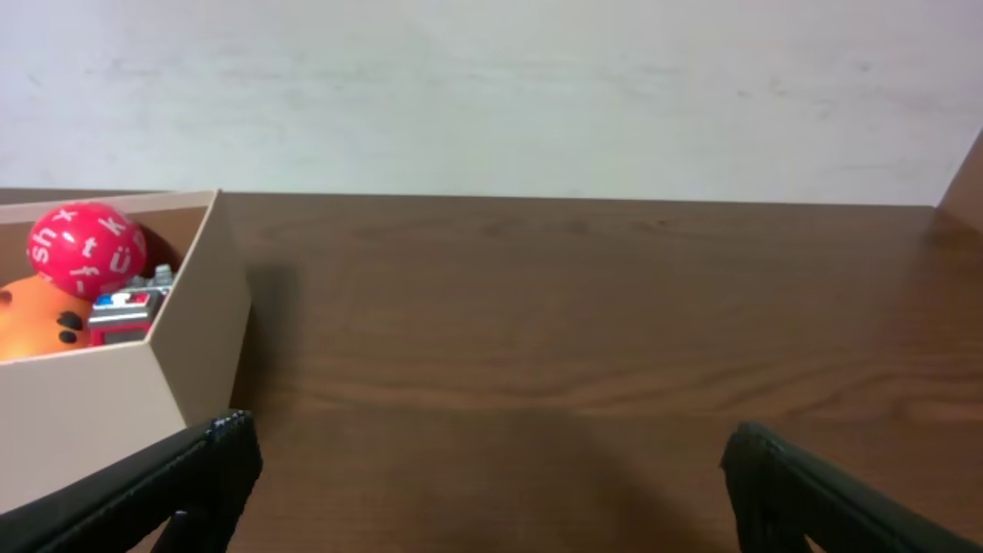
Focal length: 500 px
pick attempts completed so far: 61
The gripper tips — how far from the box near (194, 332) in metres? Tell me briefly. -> 0.242 meters.
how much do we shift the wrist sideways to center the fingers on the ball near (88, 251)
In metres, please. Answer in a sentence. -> It comes to 0.252 meters to the left.
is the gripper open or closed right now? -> The gripper is open.
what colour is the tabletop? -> dark brown
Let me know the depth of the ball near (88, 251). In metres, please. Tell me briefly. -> About 0.310 meters from the camera.
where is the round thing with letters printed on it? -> in the box on the left
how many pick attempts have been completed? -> 61 pick attempts
